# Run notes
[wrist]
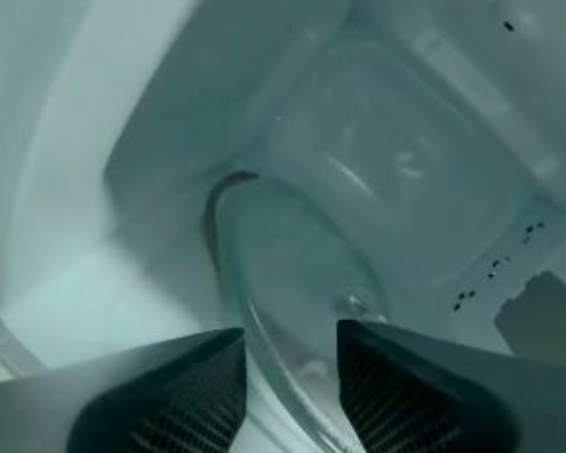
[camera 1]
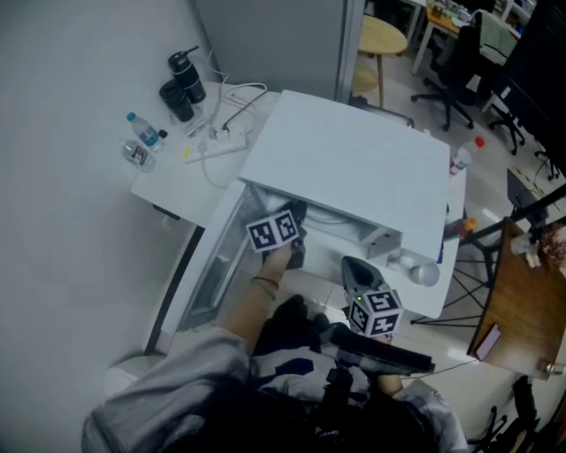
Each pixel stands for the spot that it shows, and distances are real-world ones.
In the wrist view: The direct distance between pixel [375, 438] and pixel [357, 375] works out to 2 cm.
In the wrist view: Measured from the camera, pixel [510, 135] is 21 cm away.
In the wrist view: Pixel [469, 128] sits 23 cm from the camera.
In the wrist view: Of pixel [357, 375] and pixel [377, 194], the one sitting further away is pixel [377, 194].
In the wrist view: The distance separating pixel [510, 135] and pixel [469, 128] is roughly 4 cm.
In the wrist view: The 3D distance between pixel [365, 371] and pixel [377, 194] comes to 22 cm.
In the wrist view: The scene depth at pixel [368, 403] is 9 cm.
